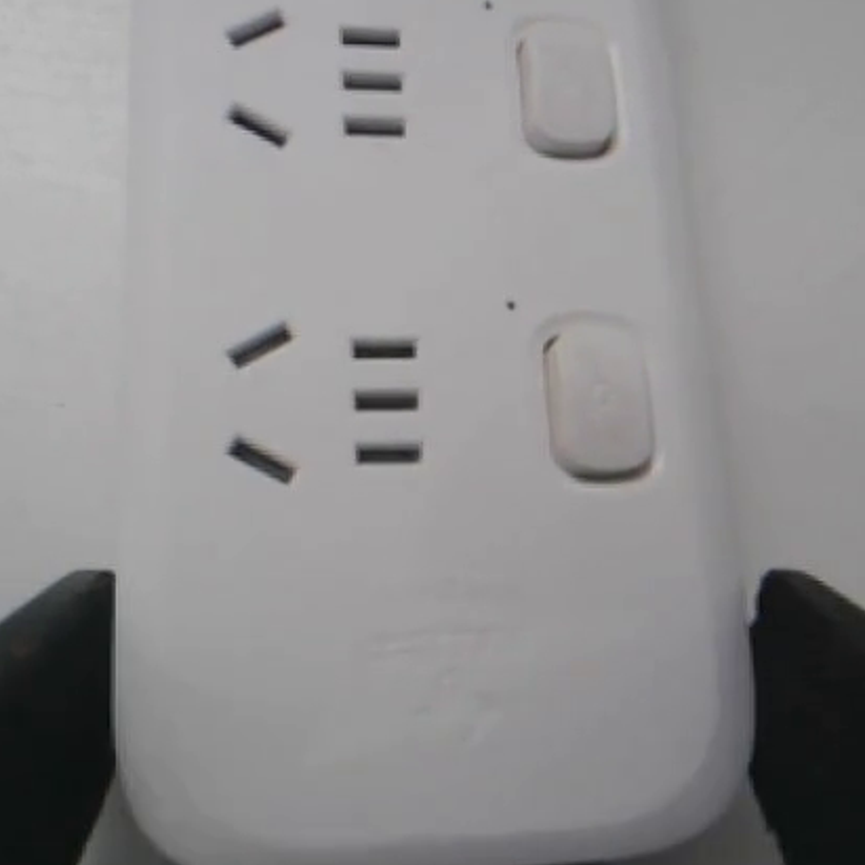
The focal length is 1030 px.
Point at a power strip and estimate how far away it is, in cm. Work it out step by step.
Pixel: (417, 483)
Opposite edges: (131, 419), (716, 419)
Apparent size = 716 - 131 = 585 px
True size ≈ 7.0 cm
Depth = focal length · true size / apparent size = 1030 · 7.0 / 585 = 12.3 cm
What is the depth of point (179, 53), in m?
0.132
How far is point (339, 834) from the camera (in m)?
0.105
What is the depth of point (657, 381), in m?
0.127
